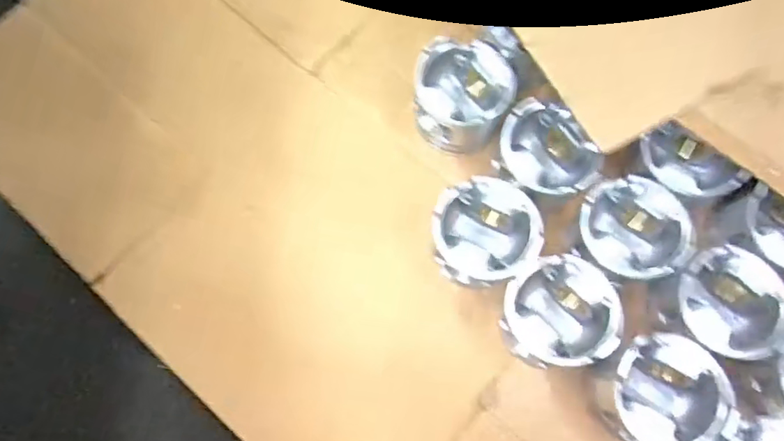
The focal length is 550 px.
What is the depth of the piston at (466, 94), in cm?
65.9
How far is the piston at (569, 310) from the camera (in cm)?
59.6
